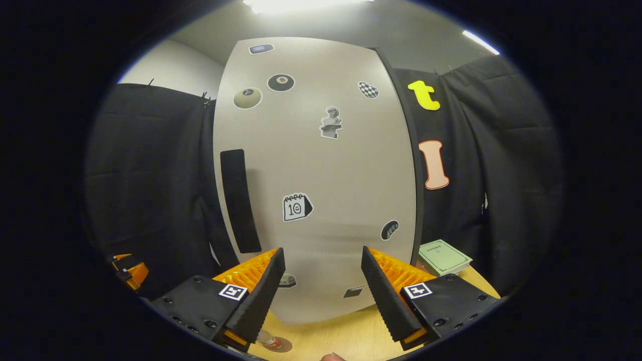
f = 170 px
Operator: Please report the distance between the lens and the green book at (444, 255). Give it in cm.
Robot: Approximately 43.8cm
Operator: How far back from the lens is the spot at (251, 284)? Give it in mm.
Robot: Approximately 77mm
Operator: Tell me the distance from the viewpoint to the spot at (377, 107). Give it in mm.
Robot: Approximately 258mm
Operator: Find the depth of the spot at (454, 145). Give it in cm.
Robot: Approximately 69.1cm
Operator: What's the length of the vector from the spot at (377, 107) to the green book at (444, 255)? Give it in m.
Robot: Approximately 0.656m
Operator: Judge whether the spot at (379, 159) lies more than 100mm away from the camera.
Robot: Yep
